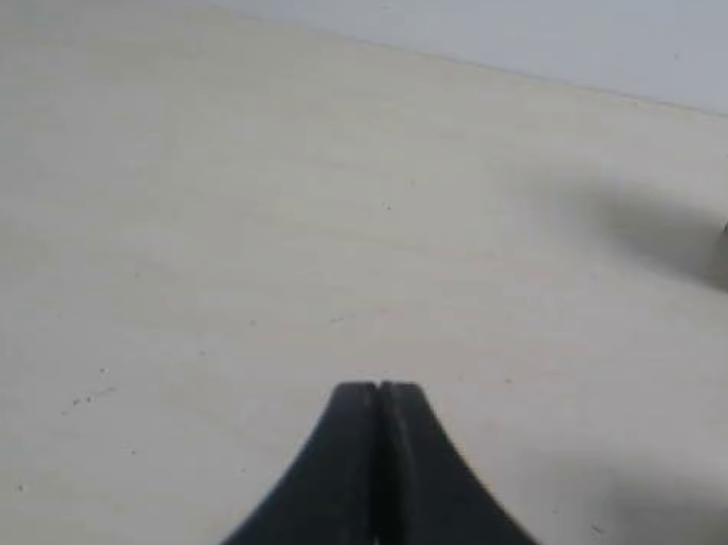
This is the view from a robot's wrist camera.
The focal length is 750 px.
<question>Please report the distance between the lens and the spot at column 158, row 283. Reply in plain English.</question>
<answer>0.379 m from the camera.</answer>
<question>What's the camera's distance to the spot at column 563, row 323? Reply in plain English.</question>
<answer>Approximately 0.400 m.</answer>
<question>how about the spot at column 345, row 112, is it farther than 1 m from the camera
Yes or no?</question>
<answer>no</answer>
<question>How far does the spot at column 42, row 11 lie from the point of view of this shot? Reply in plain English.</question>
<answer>0.602 m or so.</answer>
